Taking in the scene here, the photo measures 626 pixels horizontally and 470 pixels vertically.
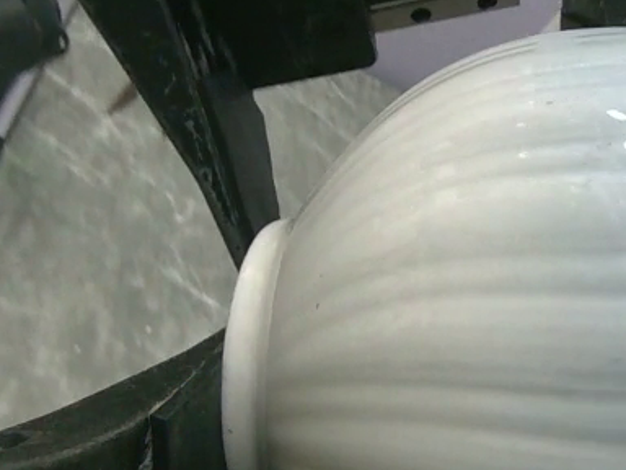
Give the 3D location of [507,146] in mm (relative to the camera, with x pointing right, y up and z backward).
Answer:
(23, 11, -82)

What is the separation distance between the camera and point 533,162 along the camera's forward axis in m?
0.079

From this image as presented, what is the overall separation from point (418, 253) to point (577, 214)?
19 millimetres

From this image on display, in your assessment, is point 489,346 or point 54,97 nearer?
point 489,346

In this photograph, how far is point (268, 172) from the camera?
203 mm

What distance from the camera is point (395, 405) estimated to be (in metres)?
0.078

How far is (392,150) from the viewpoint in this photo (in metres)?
0.095

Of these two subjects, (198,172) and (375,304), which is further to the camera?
(198,172)

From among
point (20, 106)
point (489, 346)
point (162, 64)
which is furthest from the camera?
point (20, 106)

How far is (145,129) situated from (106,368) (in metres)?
0.197

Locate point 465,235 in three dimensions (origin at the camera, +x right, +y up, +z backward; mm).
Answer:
(17, 0, -78)

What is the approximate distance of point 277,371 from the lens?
9.7 centimetres

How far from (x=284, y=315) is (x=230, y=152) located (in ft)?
0.265

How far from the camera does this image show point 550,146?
0.260ft

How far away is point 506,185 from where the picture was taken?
79 millimetres

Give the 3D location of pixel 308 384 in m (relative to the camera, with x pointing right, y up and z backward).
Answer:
(0.000, -0.018, -0.089)

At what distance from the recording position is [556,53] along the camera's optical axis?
0.300 ft

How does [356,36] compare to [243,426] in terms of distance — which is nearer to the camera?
[243,426]

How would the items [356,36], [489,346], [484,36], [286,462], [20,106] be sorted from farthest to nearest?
[484,36] > [20,106] > [356,36] > [286,462] > [489,346]

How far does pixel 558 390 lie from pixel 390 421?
1.9 centimetres

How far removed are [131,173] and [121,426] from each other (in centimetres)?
48.9

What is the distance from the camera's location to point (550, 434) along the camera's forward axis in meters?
0.067
